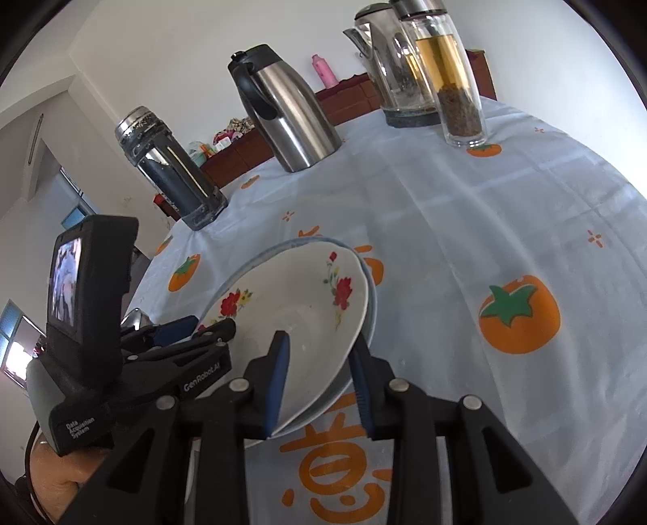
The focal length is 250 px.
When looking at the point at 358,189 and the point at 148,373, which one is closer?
the point at 148,373

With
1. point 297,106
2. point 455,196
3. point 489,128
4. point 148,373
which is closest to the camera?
point 148,373

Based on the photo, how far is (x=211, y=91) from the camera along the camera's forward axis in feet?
5.939

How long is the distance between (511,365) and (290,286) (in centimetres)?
17.7

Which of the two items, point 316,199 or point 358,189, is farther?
point 316,199

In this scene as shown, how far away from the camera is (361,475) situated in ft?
0.349

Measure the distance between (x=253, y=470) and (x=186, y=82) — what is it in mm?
2941

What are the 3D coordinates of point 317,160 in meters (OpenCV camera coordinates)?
(0.002, -0.211, 0.416)

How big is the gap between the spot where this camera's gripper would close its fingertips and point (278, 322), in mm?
78

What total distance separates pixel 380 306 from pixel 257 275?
118 millimetres

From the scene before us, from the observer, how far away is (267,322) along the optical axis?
0.681 ft

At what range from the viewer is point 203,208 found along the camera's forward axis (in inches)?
19.18

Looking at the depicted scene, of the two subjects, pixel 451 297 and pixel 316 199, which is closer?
pixel 451 297

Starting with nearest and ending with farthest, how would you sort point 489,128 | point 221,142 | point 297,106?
point 489,128
point 297,106
point 221,142

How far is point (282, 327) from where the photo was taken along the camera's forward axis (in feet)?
0.638

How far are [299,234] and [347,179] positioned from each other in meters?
0.113

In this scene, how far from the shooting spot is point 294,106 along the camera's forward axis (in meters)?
0.345

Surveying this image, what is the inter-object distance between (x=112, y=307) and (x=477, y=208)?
0.268m

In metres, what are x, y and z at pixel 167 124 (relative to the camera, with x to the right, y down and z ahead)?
(-1.667, -1.709, 2.015)

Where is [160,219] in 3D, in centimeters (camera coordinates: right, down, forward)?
(-221.8, -80.7, 296.8)

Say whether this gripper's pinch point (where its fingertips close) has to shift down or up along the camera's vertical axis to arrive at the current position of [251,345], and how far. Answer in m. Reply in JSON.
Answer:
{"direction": "down", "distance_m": 0.022}

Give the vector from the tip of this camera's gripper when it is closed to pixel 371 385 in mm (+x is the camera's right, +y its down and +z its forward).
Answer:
(18, 2, -49)

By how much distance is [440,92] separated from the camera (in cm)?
21.9

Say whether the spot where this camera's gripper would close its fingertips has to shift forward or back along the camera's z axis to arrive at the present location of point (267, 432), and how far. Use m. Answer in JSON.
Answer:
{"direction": "back", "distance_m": 0.065}

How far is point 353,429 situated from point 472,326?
98 millimetres

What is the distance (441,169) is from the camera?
0.242 metres

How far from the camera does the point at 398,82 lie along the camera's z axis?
31.2cm
